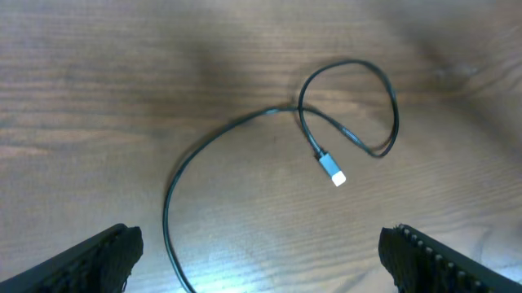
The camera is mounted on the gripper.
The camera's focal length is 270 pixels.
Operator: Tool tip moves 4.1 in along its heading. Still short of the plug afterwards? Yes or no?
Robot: Yes
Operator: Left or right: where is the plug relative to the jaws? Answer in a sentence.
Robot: To center on the plug, the arm must translate right.
